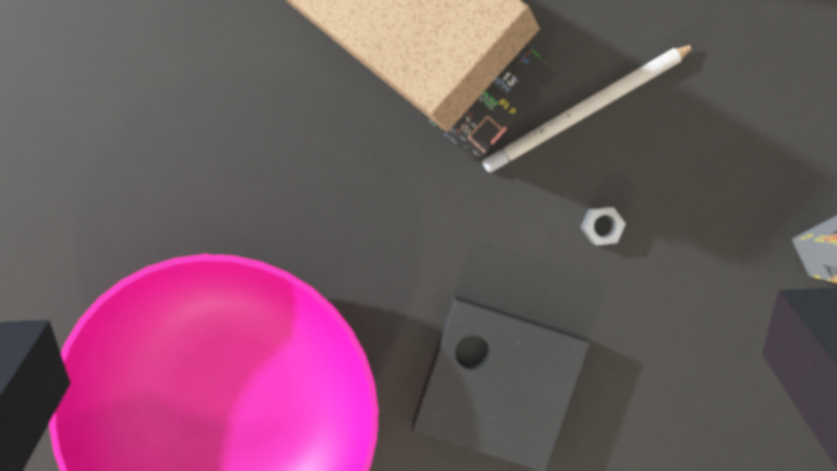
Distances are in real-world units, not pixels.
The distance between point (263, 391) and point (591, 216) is 21 cm.
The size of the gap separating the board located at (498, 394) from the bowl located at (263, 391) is 3 cm.
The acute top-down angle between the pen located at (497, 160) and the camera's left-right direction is 30 deg.
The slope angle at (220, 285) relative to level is 40 deg.
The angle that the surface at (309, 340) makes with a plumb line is 59 deg.
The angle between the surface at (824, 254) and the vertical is 0 deg.
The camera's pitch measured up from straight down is 4 deg.
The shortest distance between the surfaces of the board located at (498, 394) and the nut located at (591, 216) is 5 cm.
